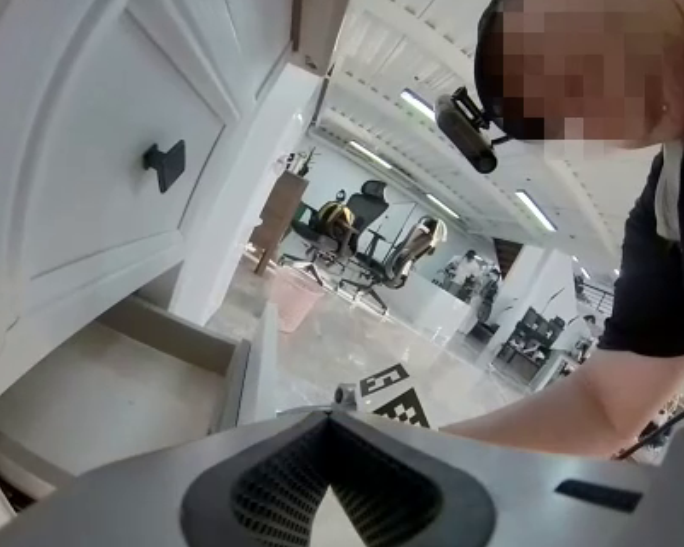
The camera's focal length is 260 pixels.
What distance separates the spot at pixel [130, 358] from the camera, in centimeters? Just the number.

25.1

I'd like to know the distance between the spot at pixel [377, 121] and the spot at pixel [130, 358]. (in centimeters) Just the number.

569.4

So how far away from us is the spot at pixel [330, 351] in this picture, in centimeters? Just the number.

132.3

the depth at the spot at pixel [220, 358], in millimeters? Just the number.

321

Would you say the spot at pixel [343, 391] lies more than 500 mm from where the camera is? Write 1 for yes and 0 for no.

0

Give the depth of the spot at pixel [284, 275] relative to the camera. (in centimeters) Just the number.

125.0

